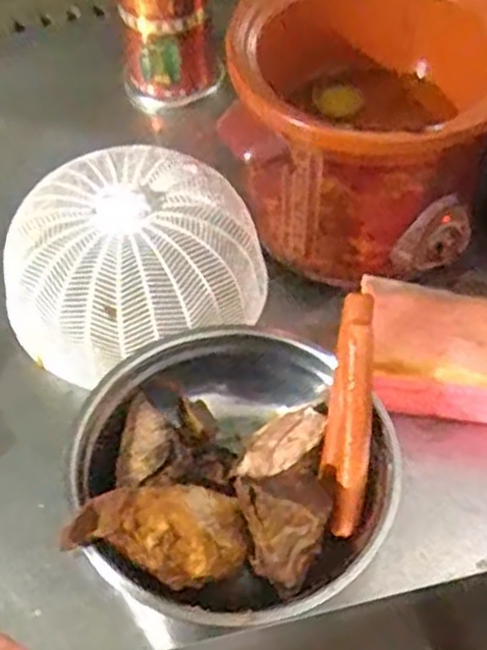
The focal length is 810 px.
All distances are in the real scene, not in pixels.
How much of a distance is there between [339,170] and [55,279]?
250 mm

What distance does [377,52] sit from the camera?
0.763 metres

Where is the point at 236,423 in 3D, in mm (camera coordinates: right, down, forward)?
(-6, 85, 691)

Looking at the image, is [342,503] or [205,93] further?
[205,93]

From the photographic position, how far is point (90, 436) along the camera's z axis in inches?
25.54

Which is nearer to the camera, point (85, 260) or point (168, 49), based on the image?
point (85, 260)

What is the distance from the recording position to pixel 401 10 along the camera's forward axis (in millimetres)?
756

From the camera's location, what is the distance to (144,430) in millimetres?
647

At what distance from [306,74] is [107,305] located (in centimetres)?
27.9

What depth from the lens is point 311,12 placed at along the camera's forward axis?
28.98 inches

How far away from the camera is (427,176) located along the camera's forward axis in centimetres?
64.6

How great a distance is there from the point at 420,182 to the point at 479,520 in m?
0.270

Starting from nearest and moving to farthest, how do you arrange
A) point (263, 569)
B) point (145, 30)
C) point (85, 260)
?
point (263, 569) → point (85, 260) → point (145, 30)

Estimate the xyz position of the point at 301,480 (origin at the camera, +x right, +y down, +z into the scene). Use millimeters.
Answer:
(43, 118, 607)

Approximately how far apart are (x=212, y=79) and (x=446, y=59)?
28.8cm

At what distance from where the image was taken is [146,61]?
92.9 cm

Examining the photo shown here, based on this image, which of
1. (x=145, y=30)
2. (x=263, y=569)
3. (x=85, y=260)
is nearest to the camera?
(x=263, y=569)

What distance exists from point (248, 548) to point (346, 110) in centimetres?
40.6

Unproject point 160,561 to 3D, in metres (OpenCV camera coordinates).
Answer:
(-0.059, 0.169, 0.565)

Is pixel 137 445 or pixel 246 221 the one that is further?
pixel 246 221

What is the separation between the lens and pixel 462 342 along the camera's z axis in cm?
65.9

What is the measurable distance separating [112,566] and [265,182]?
0.341 meters

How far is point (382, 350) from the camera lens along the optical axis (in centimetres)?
64.7
